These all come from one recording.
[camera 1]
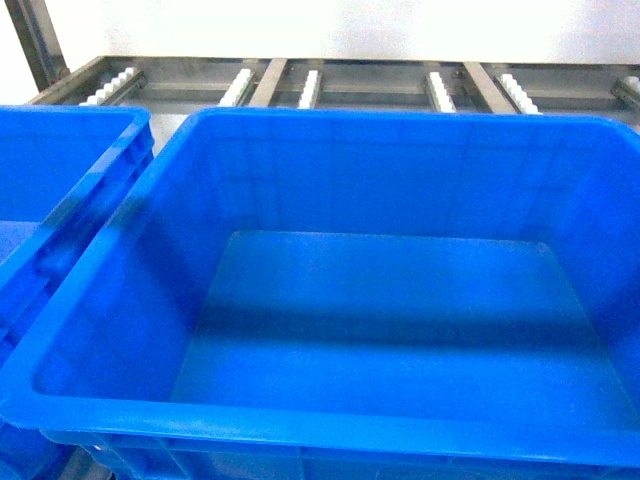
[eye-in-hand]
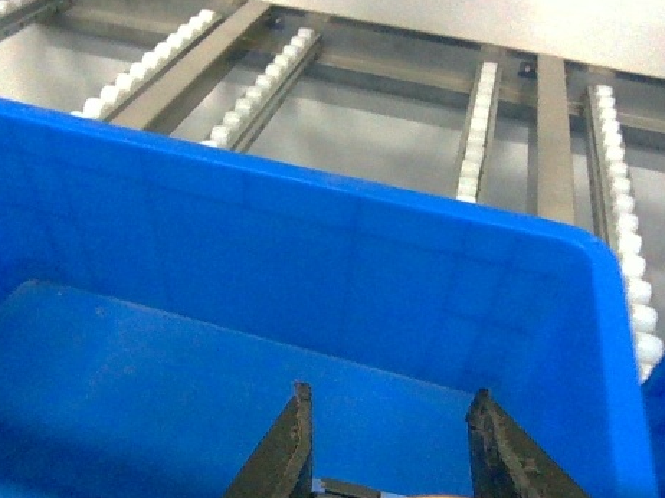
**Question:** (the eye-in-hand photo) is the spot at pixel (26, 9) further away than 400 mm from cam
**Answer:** yes

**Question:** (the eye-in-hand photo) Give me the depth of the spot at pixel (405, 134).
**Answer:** 951 mm

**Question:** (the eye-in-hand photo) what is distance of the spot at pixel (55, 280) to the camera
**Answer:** 464 mm

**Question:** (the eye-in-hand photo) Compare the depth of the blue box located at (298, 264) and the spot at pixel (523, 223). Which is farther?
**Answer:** the blue box located at (298, 264)

